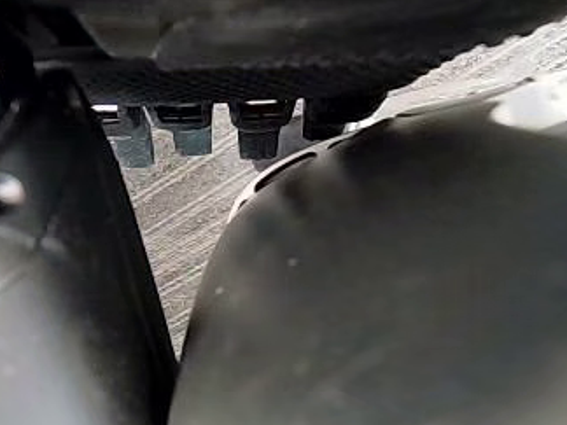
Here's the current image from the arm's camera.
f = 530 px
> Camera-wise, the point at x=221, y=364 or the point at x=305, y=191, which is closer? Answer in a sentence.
Between the point at x=221, y=364 and the point at x=305, y=191, the one more in the foreground is the point at x=221, y=364.
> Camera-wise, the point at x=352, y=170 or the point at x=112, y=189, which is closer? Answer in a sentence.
Between the point at x=352, y=170 and the point at x=112, y=189, the one more in the foreground is the point at x=112, y=189.
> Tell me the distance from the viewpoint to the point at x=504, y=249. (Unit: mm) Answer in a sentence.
In this image, the depth of the point at x=504, y=249 is roughly 72 mm.
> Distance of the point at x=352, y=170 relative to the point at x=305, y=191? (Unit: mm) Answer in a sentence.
A straight line from the point at x=305, y=191 to the point at x=352, y=170 would be 10 mm long.
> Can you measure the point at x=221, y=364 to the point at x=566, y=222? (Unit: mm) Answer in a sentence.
distance from the point at x=221, y=364 to the point at x=566, y=222 is roughly 47 mm
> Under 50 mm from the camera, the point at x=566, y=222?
no
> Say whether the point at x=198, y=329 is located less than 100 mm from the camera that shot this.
yes
